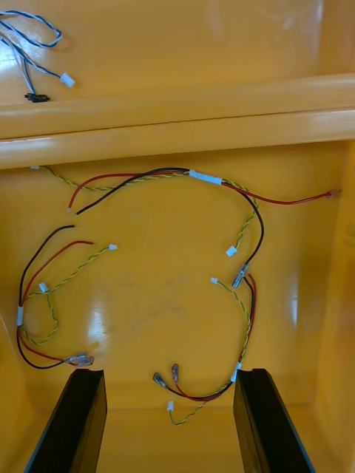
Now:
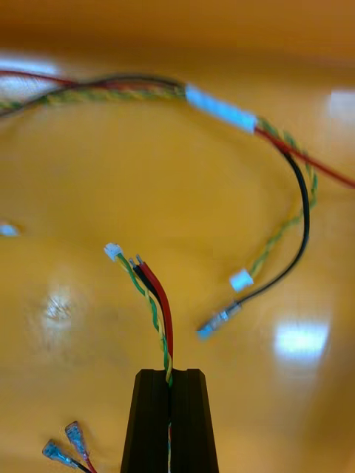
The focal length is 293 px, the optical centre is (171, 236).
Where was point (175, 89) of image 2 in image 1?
[185, 172]
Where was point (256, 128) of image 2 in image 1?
[222, 182]
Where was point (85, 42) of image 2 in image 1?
[140, 157]
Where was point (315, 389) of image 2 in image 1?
[286, 306]
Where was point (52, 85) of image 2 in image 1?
[126, 177]
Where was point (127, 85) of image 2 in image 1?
[161, 172]
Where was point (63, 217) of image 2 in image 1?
[137, 236]
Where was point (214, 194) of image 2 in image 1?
[209, 212]
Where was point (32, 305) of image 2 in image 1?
[125, 285]
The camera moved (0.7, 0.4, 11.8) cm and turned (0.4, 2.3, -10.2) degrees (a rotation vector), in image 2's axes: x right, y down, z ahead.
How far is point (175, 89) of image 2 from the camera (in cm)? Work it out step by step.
Same point in image 1: (185, 172)
Lens distortion: small
Without the rotation = (185, 172) rotated by (-0.4, -2.3, 10.2) degrees = (184, 177)
Parallax in y = 177 - 89 = 88 px
Pixels from centre = 177 - 236 = -59 px
Depth = (focal length * move down - pixels from centre * move ahead) / parallax = (293 * 0.4 - (-59) * 11.8) / 88 = (117.2 - (-696.2)) / 88 = 813.4 / 88 = 9.2 cm
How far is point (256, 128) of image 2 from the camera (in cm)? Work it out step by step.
Same point in image 1: (222, 182)
Lens distortion: small
Without the rotation = (222, 182) rotated by (-0.4, -2.3, 10.2) degrees = (218, 193)
Parallax in y = 193 - 128 = 65 px
Pixels from centre = 193 - 236 = -43 px
Depth = (focal length * move down - pixels from centre * move ahead) / parallax = (293 * 0.4 - (-43) * 11.8) / 65 = (117.2 - (-507.4)) / 65 = 624.6 / 65 = 9.6 cm
